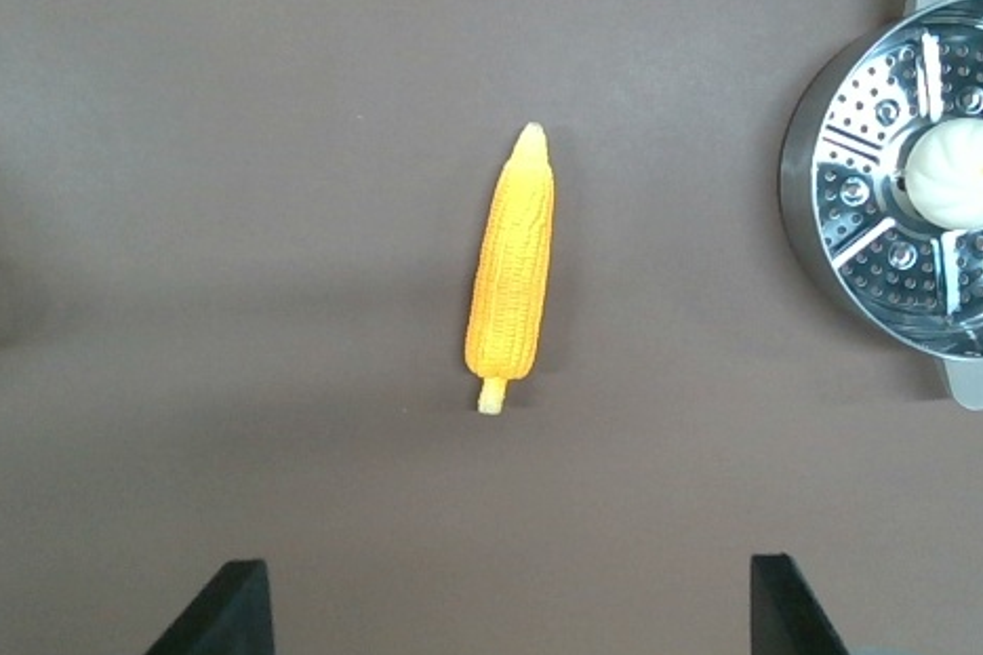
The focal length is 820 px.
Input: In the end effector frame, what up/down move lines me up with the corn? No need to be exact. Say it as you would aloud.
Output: four centimetres up
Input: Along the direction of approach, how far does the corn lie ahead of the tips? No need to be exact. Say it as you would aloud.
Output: forty centimetres
